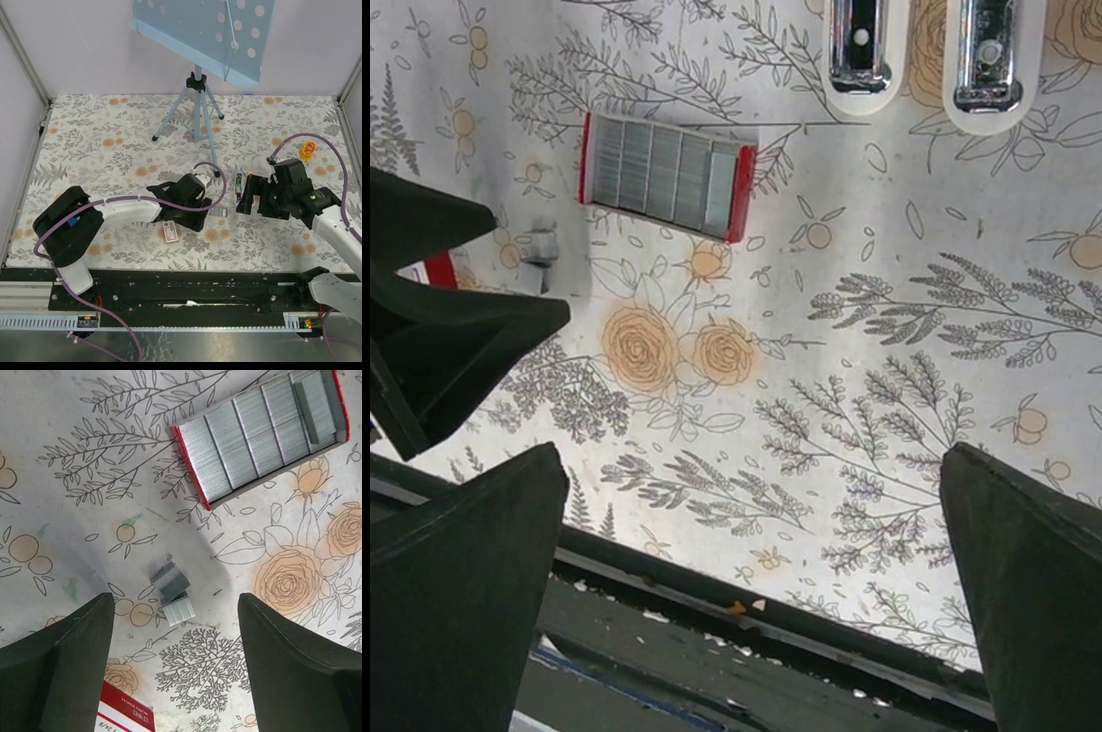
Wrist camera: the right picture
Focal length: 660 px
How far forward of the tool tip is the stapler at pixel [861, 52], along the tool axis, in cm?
about 12.3 cm
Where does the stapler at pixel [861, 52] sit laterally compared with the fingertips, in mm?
34 mm to the right
